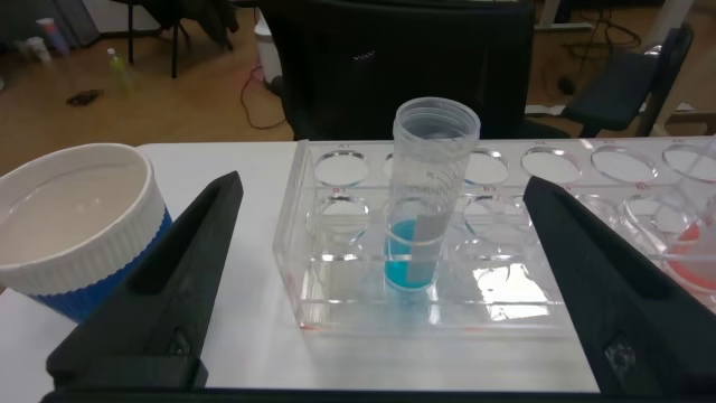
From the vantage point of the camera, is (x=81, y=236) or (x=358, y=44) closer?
(x=81, y=236)

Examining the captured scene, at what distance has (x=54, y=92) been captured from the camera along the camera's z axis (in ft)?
6.361

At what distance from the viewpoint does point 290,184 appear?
176 mm

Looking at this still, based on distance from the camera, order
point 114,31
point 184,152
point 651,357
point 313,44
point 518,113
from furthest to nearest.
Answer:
point 114,31
point 313,44
point 518,113
point 184,152
point 651,357

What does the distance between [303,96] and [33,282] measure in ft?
1.832

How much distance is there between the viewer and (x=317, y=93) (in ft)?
1.946

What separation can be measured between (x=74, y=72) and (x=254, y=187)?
250.0 cm

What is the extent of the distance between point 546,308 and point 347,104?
423mm

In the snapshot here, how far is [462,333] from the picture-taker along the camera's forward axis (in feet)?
0.635

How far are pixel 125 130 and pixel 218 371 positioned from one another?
1787 millimetres

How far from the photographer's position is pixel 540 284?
198 mm

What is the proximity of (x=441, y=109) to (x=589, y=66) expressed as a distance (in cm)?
219.4

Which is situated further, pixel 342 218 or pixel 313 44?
pixel 313 44

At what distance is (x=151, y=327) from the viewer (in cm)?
7.7

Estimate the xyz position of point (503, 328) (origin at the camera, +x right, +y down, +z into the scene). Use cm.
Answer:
(8.2, 6.9, 19.4)

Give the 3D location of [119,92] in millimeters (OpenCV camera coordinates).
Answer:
(-1229, -569, 1890)

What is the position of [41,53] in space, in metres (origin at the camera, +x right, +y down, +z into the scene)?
(-1.915, -0.908, 2.210)

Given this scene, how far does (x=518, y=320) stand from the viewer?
19.6 centimetres

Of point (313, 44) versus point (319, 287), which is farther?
point (313, 44)

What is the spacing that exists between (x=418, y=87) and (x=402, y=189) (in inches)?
12.90

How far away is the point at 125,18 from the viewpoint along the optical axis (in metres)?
2.384

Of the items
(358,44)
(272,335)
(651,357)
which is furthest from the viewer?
(358,44)

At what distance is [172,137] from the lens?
1.580 meters
